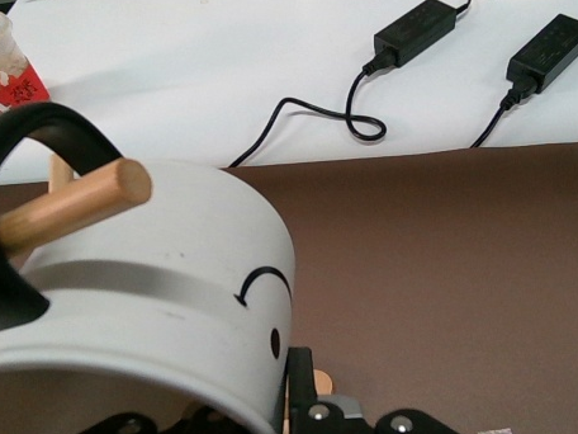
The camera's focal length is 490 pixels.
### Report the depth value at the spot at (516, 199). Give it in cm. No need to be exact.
45

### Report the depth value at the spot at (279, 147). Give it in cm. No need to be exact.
55

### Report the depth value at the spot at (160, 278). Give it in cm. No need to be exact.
12

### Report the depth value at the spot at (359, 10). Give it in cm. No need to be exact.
67

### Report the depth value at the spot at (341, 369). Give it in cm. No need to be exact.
40

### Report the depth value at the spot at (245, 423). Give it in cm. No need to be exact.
11

